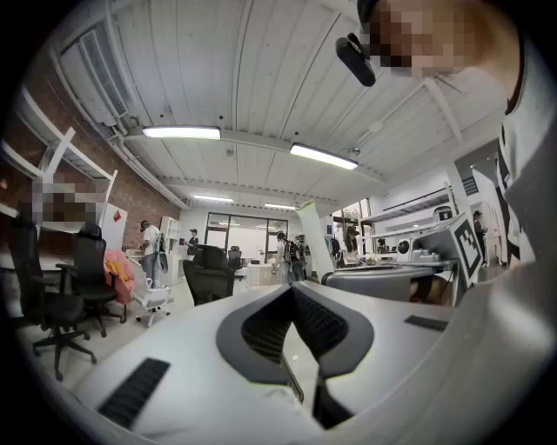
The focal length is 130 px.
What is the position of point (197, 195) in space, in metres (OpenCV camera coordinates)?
(-2.538, -0.722, 3.378)

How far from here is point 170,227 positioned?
3.23 m

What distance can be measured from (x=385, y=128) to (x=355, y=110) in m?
0.61

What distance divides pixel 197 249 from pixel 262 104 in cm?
176.8

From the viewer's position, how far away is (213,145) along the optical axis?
1957 millimetres

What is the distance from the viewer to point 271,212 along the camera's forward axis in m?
4.87

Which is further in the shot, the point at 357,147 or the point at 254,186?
the point at 254,186

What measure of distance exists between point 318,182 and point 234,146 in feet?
7.14

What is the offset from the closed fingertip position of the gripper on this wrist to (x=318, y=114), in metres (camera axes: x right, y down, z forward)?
(0.454, -1.455, 1.313)

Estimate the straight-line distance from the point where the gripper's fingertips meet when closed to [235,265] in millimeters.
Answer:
4274

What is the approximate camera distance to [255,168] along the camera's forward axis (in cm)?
268.4

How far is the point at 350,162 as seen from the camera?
180.5 cm

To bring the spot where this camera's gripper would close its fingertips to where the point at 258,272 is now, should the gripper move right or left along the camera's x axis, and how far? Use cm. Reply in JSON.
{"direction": "left", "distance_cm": 55.6}

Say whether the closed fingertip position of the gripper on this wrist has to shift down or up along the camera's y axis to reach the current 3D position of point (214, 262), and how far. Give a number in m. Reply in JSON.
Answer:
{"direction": "down", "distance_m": 0.259}

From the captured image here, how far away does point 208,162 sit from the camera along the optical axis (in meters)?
2.39

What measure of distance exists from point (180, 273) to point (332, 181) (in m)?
5.26

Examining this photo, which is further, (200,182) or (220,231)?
(220,231)

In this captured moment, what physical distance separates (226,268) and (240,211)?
3936 mm

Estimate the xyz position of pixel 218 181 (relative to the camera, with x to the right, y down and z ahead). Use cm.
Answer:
(-175.4, -102.8, 318.6)

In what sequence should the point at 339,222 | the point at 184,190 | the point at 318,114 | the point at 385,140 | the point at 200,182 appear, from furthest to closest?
the point at 339,222, the point at 184,190, the point at 200,182, the point at 385,140, the point at 318,114

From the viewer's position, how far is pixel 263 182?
3316mm

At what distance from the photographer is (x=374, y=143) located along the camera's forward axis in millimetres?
1764

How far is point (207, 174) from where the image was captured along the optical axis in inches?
111.31

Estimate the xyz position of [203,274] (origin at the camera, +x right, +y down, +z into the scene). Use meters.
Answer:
(-0.609, 0.412, 0.852)

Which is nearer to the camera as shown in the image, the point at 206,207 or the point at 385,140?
the point at 385,140

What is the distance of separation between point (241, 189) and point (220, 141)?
1.65 meters

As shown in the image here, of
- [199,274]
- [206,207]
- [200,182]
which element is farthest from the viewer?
[206,207]
